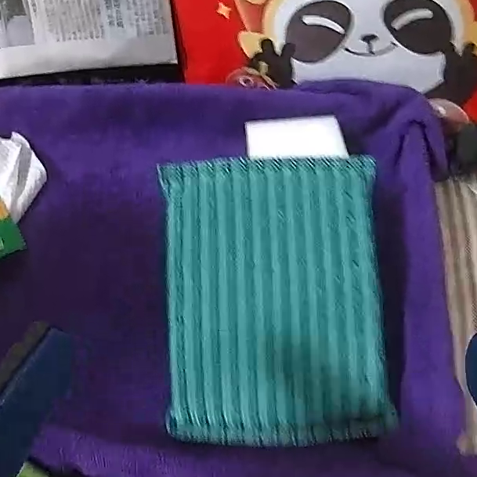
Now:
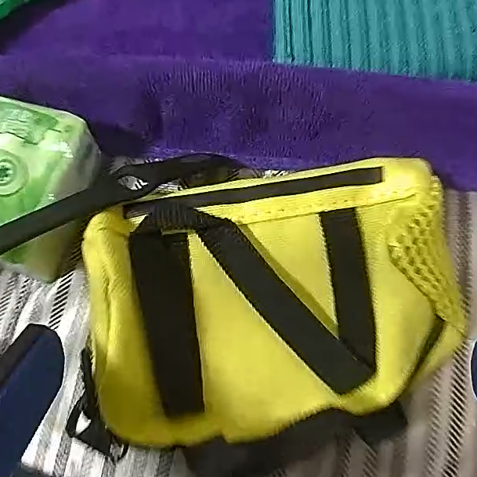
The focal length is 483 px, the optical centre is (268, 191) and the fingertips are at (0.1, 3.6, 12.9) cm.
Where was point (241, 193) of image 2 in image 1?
out of view
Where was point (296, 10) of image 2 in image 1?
[190, 363]
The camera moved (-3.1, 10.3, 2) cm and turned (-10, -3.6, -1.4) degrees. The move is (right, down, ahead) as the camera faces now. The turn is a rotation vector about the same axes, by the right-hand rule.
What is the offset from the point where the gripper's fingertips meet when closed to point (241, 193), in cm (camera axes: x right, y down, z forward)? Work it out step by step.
Match in image 1: out of view, so can't triangulate
Depth by eye: about 13.6 cm
Right of the camera = (x - centre x) * depth / focal length = (241 - 268) * 13.6 / 483 = -0.8 cm
Down from the camera = (y - centre y) * depth / focal length = (193 - 191) * 13.6 / 483 = 0.1 cm
Offset = (right, down, depth) - fingertips = (-0.8, 0.1, 13.6) - (0.1, 3.6, 12.9) = (-0.9, -3.5, 0.7) cm
Between the fingers? no
